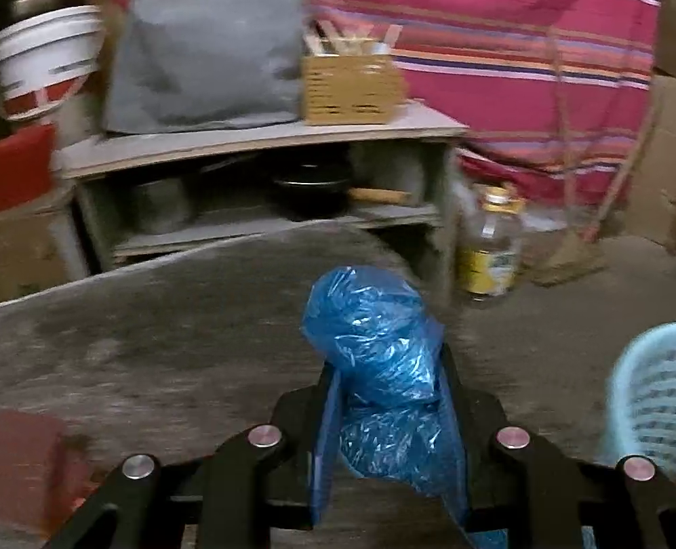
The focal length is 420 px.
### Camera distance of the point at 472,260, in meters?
1.086 meters

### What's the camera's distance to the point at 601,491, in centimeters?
5.9 centimeters

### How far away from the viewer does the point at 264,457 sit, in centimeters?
7.3 centimeters

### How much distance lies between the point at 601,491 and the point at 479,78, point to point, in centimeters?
121.0 centimeters

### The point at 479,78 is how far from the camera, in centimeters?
105.1 centimeters

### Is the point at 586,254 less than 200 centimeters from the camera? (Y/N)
Y

